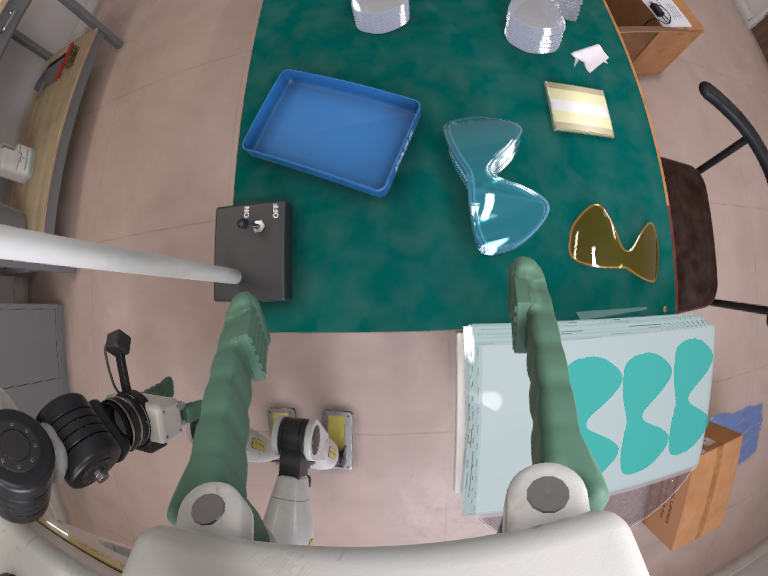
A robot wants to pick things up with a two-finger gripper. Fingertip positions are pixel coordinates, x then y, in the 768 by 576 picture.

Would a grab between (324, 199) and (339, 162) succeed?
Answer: Yes

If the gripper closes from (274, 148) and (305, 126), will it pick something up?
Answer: No

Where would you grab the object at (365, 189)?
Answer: [[338, 168], [342, 198]]

